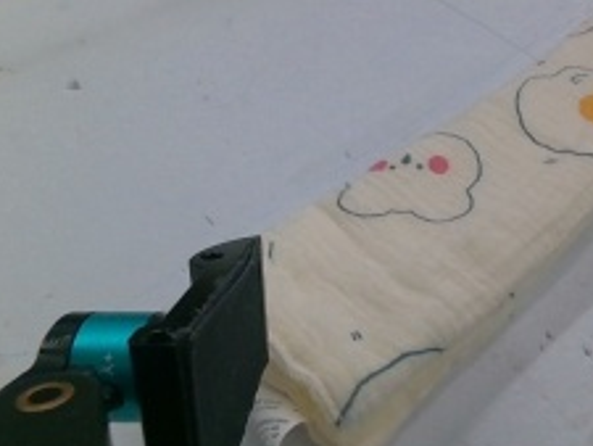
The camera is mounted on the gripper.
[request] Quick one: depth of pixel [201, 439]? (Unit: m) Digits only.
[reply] 0.075
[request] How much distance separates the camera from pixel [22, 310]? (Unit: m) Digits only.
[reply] 0.202
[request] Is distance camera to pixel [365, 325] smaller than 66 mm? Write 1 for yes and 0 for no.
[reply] 0
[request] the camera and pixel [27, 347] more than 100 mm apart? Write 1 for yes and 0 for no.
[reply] 1
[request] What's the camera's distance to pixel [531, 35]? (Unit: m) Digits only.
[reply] 0.310
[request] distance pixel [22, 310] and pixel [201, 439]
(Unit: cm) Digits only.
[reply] 14.8
